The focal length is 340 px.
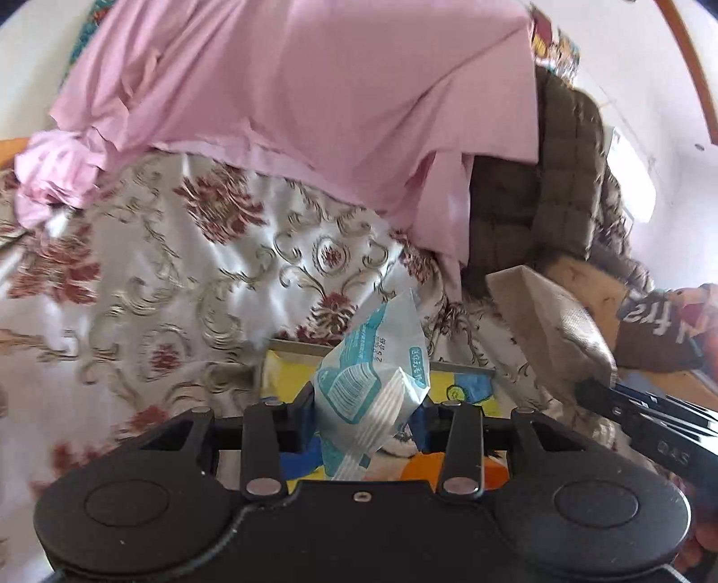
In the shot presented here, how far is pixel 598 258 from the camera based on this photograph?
2.123 ft

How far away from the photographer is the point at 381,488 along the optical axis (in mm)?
62

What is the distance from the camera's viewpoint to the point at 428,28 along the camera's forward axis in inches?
29.23

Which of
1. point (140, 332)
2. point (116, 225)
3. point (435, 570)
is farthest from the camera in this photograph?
point (116, 225)

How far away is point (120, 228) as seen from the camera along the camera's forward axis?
0.34 meters

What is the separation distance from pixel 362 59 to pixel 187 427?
965mm

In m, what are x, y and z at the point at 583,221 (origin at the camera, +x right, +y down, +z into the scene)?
(0.446, -0.178, 0.556)

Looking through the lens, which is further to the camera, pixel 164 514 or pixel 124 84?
pixel 124 84

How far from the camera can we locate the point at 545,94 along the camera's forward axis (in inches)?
23.70

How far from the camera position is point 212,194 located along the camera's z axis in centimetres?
46.7

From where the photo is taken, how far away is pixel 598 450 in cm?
6.3

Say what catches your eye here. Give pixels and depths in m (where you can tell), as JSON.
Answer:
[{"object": "blue-and-white wipes pack", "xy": [375, 372], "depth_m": 0.119}, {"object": "pink sheet", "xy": [314, 103], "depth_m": 0.736}, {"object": "floral bedspread", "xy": [148, 287], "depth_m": 0.329}, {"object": "pouch", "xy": [548, 332]}, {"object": "flat picture board", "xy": [467, 390], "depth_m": 0.457}]

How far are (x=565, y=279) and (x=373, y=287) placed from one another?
0.45 m

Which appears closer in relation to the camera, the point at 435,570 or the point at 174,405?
the point at 435,570

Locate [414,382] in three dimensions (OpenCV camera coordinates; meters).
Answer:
(0.019, 0.026, 0.119)

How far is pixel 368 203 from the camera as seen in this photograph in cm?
84.7

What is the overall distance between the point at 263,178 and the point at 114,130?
0.40 meters
